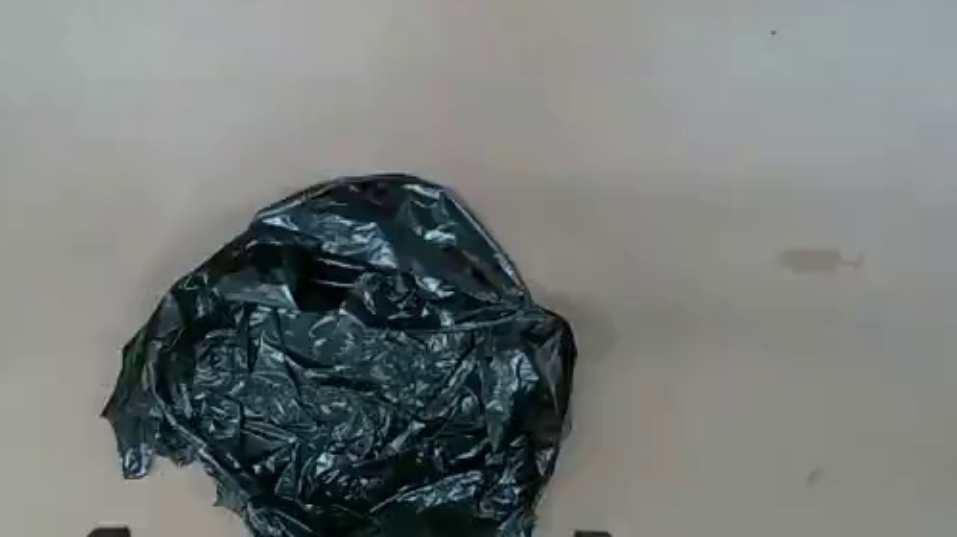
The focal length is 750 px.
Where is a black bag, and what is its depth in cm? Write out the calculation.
Location: (357, 367)
Opposite edges: (188, 276), (546, 481)
Size in pixels = sqrt((546 - 188)^2 + (481 - 276)^2) = 413 px
Real size: about 33.7 cm
Distance from the camera = focal length * real size / size in pixels = 750 * 33.7 / 413 = 61.2 cm
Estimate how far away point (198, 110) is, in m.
0.600
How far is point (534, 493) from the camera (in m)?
0.627
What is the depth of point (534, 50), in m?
0.589
